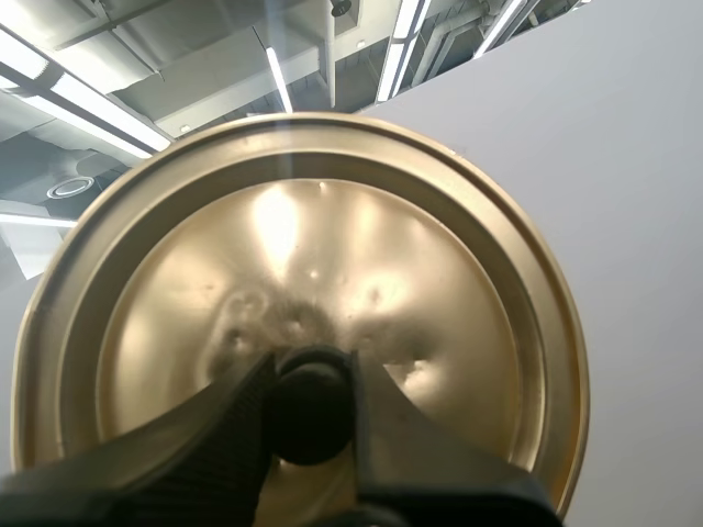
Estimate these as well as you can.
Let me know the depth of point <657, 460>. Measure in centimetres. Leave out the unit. 42.9
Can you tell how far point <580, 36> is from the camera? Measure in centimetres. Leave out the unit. 45.5
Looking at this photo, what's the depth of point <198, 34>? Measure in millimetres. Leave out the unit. 2303
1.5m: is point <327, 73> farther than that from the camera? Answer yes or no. yes
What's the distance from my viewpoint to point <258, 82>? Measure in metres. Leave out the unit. 2.856
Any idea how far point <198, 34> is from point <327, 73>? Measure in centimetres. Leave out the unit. 120.3
